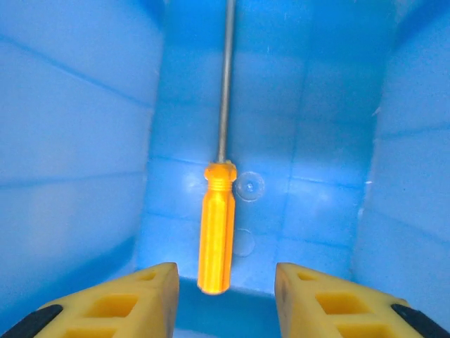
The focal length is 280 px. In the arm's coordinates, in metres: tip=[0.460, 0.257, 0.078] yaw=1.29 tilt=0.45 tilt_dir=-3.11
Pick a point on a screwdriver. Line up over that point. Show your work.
Screwdriver: at (219, 204)
Where the gripper would land: (243, 231)
Error right in the picture ≈ -0.010 m
Error up in the picture ≈ 0.018 m
Picture right, in the arm's axes = (cos(yaw), sin(yaw)) = (cos(1.29), sin(1.29)) = (0.277, 0.961)
Picture up, in the arm's axes = (-sin(yaw), cos(yaw)) = (-0.961, 0.277)
Move = error right × picture right + error up × picture up = -0.010 × (0.277, 0.961) + 0.018 × (-0.961, 0.277) = (-0.020, -0.005) m
Target = tip + move = (0.460, 0.257) + (-0.020, -0.005) = (0.440, 0.252) m
Distance to move = √((-0.020)² + (-0.005)²) = 0.021 m
Lined up before moving (within 0.02 m)? 0.021 ≥ 0.02, so no
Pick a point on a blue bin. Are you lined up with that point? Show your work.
Blue bin: at (339, 140)
Where the gripper would land: (243, 231)
Error right in the picture ≈ 0.053 m
Error up in the picture ≈ 0.051 m
Picture right, in the arm's axes = (cos(yaw), sin(yaw)) = (cos(1.29), sin(1.29)) = (0.277, 0.961)
Picture up, in the arm's axes = (-sin(yaw), cos(yaw)) = (-0.961, 0.277)
Move = error right × picture right + error up × picture up = 0.053 × (0.277, 0.961) + 0.051 × (-0.961, 0.277) = (-0.034, 0.065) m
Target = tip + move = (0.460, 0.257) + (-0.034, 0.065) = (0.426, 0.322) m
Distance to move = √((-0.034)² + 0.065²) = 0.073 m
Lined up (within 0.02 m)? 0.073 ≥ 0.02, so no
